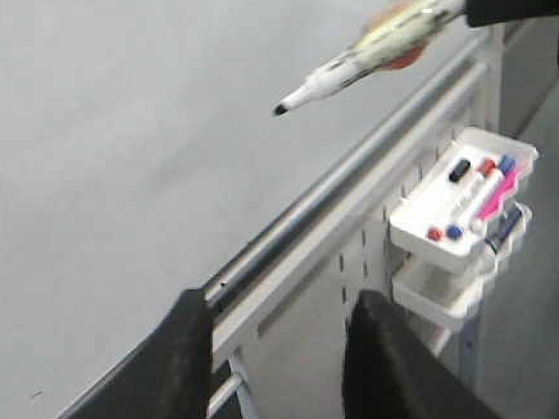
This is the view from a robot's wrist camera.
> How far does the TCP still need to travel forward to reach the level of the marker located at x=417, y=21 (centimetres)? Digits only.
16.8
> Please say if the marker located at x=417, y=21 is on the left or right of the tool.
right
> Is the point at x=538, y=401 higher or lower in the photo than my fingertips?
lower
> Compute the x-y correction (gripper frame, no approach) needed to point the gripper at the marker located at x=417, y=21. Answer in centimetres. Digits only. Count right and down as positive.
6.0, -3.2
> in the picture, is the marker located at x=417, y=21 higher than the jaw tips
yes
